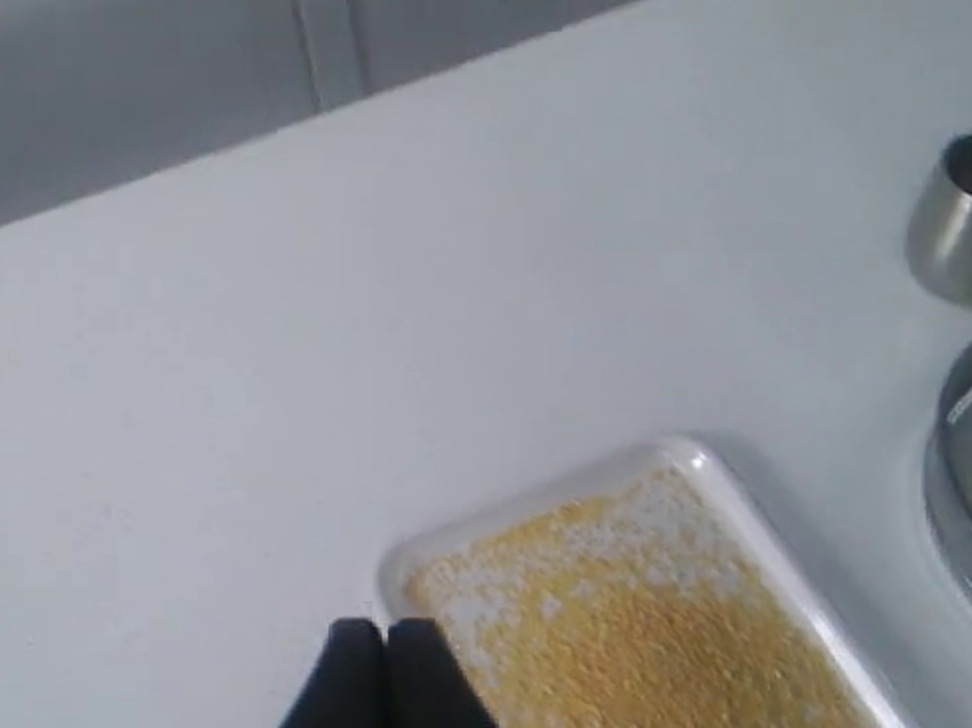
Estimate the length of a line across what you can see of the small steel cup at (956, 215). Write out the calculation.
Real size ≈ 8.7 cm
Edges: (956, 141), (956, 301)
Apparent size = 301 − 141 = 160 px
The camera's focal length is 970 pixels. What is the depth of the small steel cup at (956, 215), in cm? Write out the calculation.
Depth = focal length × real size ÷ apparent size = 970 × 8.7 ÷ 160 = 52.7 cm
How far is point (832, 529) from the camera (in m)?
0.481
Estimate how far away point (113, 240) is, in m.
0.683
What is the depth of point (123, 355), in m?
0.616
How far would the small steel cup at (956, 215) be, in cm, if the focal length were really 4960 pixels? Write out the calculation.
Depth = focal length × real size ÷ apparent size = 4960 × 8.7 ÷ 160 = 269.7 cm
